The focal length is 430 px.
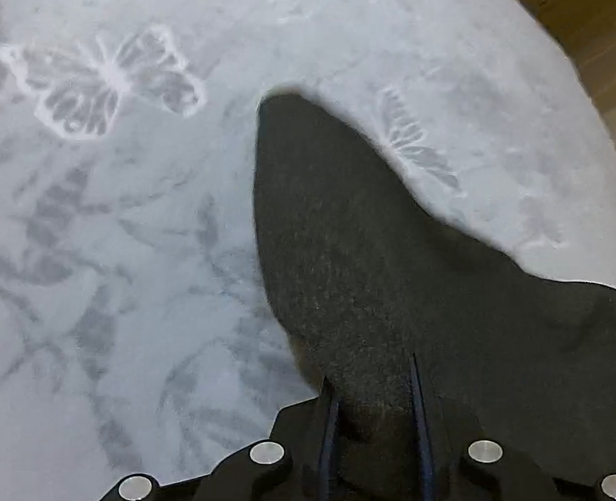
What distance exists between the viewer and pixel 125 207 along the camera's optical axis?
0.600 ft

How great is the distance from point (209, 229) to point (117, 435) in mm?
102

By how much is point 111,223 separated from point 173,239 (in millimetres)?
30

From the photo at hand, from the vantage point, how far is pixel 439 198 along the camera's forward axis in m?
0.32

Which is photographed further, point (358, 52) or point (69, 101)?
point (358, 52)

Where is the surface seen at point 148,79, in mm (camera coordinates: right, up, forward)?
(-93, 95, 221)

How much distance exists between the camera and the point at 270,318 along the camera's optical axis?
199mm

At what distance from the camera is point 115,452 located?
0.446 feet

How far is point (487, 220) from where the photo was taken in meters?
0.35

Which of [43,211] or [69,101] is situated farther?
[69,101]

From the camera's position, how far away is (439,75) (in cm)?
43.6

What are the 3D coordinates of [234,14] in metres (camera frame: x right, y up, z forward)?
(-0.062, 0.177, 0.291)

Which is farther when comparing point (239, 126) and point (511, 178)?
point (511, 178)

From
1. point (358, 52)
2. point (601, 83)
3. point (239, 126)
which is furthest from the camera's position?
point (601, 83)

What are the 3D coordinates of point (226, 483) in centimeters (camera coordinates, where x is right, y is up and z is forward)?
(-1.6, -4.2, 7.0)

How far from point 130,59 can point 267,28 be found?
0.411 feet

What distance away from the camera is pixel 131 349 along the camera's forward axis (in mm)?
158

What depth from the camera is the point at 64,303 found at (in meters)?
0.15

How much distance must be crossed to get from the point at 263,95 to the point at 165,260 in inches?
5.31

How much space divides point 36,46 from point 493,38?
2.379 ft

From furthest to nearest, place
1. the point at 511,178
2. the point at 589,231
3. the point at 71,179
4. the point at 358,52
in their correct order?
the point at 589,231 > the point at 511,178 > the point at 358,52 > the point at 71,179

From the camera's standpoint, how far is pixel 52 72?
7.38 inches

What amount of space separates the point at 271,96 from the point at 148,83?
0.258 ft
